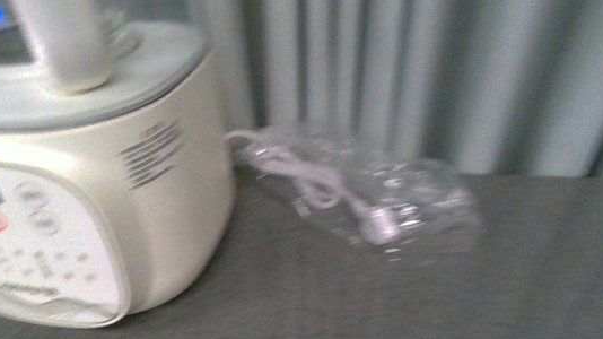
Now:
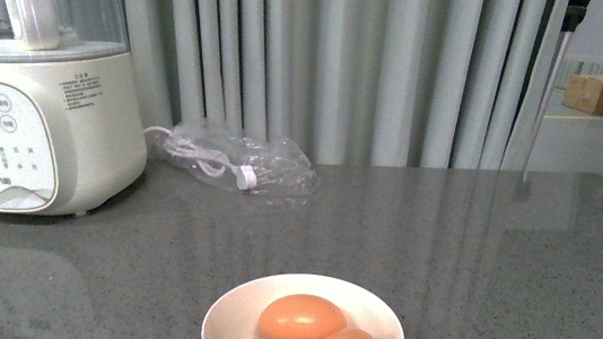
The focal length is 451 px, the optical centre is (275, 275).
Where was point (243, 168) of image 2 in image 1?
[375, 214]
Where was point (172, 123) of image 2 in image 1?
[258, 119]
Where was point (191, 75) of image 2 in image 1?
[288, 56]
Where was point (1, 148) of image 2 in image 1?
[39, 253]
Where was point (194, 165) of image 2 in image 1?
[295, 188]
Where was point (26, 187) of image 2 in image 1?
[82, 299]
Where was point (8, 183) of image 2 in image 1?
[54, 295]
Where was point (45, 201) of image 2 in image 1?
[111, 316]
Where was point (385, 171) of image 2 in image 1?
[558, 184]
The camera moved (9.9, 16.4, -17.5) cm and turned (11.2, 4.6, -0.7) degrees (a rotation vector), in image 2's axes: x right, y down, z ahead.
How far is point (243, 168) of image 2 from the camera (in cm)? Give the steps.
In image 1: (375, 214)
Lens distortion: small
With the camera's turn undone = (375, 214) rotated by (-11.2, -4.6, 0.7) degrees = (337, 304)
Shift in y = 304 − 168 = 136 px
Pixels from centre = 304 − 275 = 29 px
Depth = (focal length × move down − pixels from centre × move ahead) / shift = (451 × 16.4 − 29 × (-17.5)) / 136 = (7396.4 − (-507.5)) / 136 = 7903.9 / 136 = 58.1 cm
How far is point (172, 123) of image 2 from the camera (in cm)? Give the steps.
In image 1: (258, 119)
Lens distortion: small
With the camera's turn undone = (258, 119) rotated by (-11.2, -4.6, 0.7) degrees = (224, 212)
Shift in y = 212 − 123 = 89 px
Pixels from centre = 212 − 275 = -63 px
Depth = (focal length × move down − pixels from centre × move ahead) / shift = (451 × 16.4 − (-63) × (-17.5)) / 89 = (7396.4 − 1102.5) / 89 = 6293.9 / 89 = 70.7 cm
